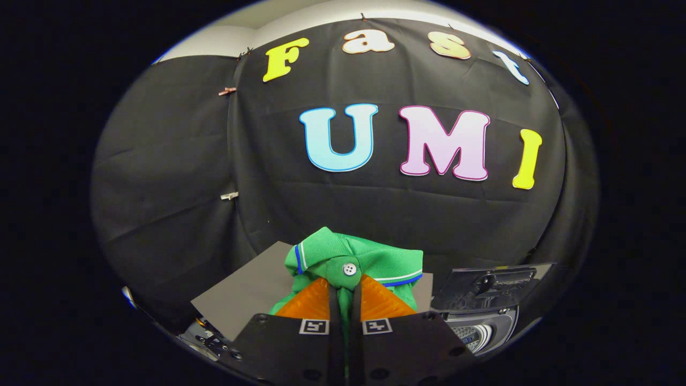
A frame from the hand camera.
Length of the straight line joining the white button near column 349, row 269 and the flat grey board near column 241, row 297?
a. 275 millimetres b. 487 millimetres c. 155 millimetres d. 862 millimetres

a

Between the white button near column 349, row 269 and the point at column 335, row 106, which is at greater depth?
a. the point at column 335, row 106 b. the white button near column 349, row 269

a

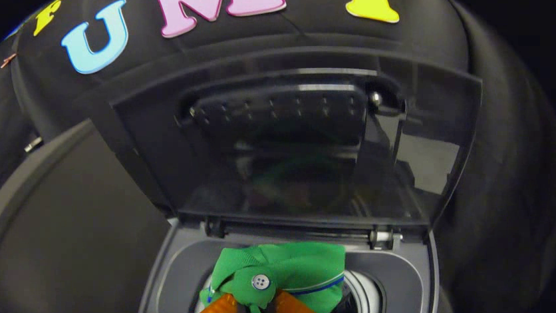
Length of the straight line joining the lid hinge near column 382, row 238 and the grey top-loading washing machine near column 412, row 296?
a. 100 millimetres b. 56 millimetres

a

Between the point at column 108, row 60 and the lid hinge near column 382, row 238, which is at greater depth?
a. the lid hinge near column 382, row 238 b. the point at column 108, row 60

b

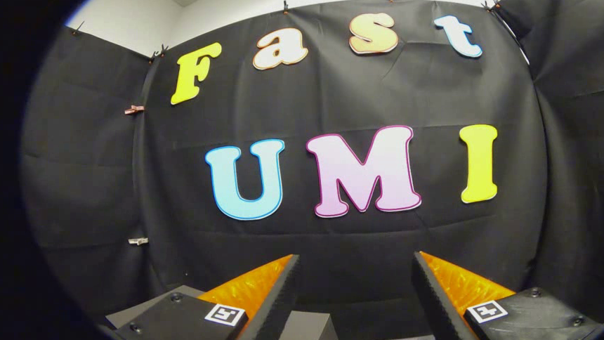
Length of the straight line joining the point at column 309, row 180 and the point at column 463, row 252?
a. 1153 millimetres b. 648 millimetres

b

